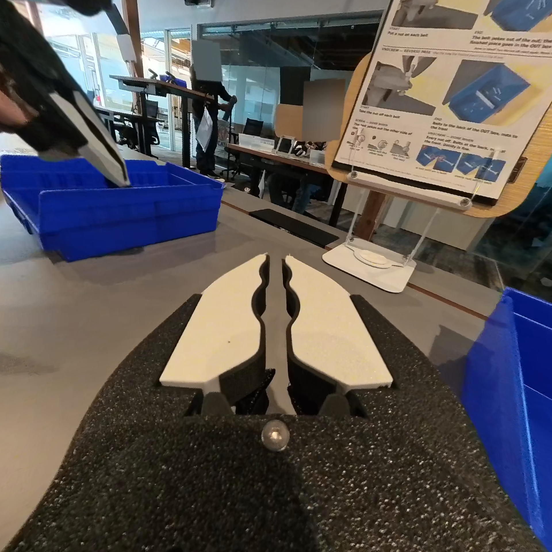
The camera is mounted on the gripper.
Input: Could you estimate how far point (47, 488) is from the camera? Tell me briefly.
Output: 143 mm from the camera.
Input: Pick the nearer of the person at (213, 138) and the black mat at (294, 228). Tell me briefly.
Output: The black mat, by the look of it.
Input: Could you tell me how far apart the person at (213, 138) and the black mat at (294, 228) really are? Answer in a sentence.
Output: They're about 3308 mm apart.
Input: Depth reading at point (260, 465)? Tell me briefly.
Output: Roughly 44 mm.
